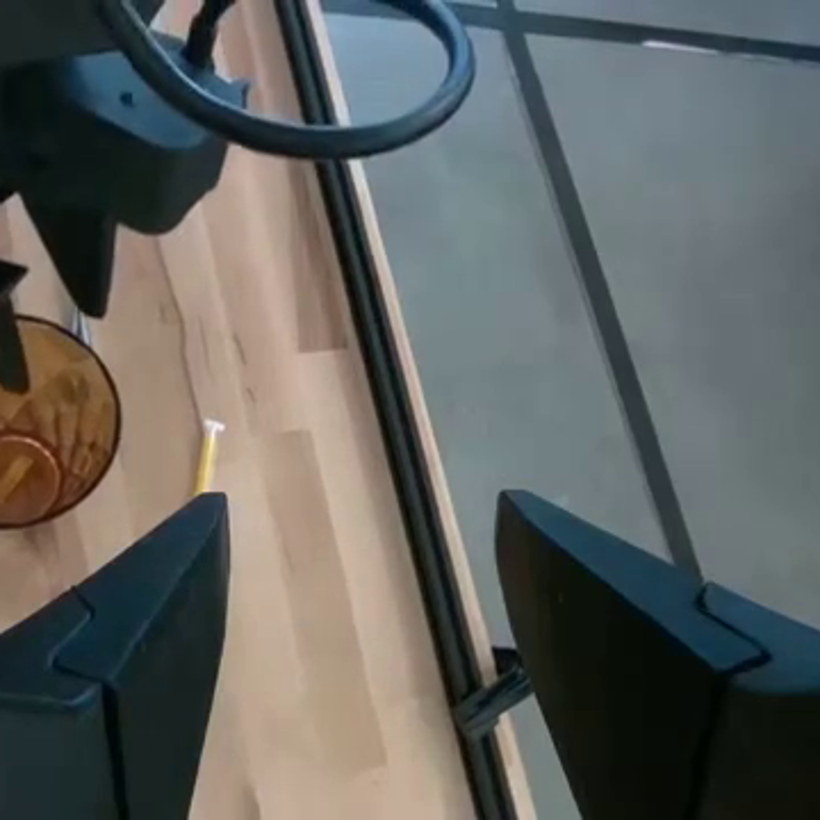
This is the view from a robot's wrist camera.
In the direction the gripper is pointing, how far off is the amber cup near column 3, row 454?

30.4 cm.

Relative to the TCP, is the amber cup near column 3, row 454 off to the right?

Nope.

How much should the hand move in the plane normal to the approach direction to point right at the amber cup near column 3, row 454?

Left: 19.2 cm, then down: 12.5 cm.

